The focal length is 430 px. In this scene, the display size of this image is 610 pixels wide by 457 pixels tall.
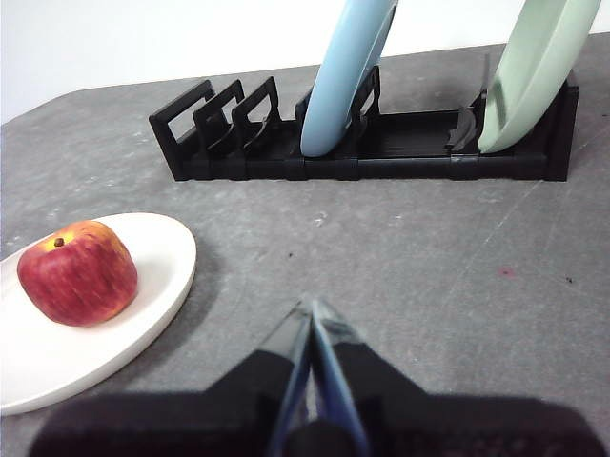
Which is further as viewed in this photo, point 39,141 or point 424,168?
point 39,141

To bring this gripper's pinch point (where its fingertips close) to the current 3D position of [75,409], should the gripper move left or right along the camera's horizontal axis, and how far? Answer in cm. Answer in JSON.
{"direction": "left", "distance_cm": 3.0}

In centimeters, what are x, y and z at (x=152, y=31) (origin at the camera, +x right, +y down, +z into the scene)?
(-31.4, -38.2, 84.4)

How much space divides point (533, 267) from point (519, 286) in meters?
0.021

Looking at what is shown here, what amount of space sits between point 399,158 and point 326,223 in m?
0.097

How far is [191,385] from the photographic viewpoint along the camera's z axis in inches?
10.40

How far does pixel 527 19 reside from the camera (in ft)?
1.356

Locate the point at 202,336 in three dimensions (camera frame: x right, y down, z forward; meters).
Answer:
(-0.075, 0.075, 0.295)

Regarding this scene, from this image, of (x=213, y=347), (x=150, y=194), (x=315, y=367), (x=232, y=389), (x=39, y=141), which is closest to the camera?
(x=232, y=389)

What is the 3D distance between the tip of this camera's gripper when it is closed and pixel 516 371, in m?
0.153

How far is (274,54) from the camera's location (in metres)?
0.800

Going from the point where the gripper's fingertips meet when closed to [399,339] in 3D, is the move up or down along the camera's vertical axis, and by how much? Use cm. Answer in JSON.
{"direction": "down", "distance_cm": 4.2}

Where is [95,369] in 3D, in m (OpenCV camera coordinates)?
(-0.130, 0.086, 0.258)

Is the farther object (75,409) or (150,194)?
(150,194)

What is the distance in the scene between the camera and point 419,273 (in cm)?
30.1

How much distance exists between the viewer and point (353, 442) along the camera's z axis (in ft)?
0.251

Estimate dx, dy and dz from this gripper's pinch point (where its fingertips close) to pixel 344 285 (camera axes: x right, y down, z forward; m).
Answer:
(0.023, 0.016, 0.174)

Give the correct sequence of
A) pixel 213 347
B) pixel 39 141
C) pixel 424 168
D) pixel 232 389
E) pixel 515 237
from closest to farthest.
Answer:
pixel 232 389
pixel 213 347
pixel 515 237
pixel 424 168
pixel 39 141

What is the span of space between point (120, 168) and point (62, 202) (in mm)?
82

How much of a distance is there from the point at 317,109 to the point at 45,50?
0.888 m

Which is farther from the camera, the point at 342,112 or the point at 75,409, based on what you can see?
the point at 342,112

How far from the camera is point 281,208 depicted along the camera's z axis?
40.7 cm

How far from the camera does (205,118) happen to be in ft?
1.532

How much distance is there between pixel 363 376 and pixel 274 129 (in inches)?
18.63

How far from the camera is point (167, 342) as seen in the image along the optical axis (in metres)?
0.297

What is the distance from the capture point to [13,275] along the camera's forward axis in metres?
0.370

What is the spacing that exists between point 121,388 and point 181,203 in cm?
22.3
